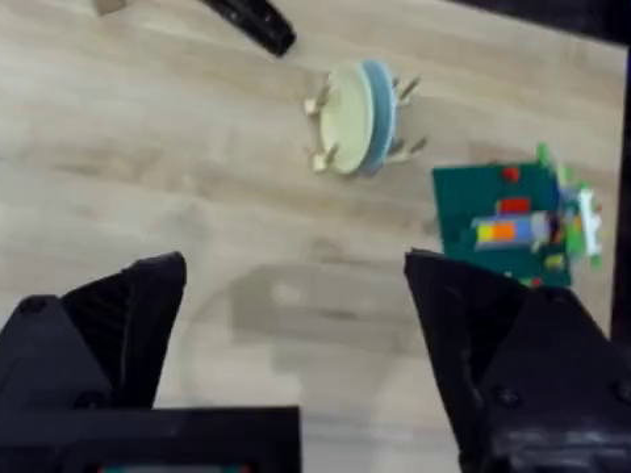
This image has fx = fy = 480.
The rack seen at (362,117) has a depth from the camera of 472 millimeters.
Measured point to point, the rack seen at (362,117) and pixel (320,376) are 280 millimeters apart.
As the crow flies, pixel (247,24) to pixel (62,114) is 227 millimeters.
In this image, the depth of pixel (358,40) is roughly 588 millimeters.
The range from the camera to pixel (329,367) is 534 millimeters.
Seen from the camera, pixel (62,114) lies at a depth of 506 millimeters.
